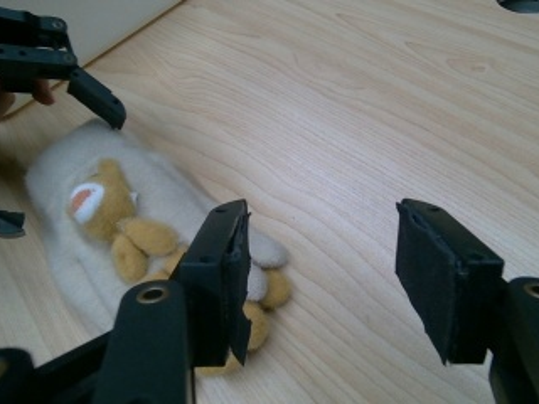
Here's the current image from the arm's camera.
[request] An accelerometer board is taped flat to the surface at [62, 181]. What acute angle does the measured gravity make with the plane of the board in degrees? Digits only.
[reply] 75
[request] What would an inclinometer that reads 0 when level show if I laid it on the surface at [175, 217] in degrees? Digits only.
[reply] 19
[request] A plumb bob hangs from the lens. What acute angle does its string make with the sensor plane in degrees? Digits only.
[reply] 56
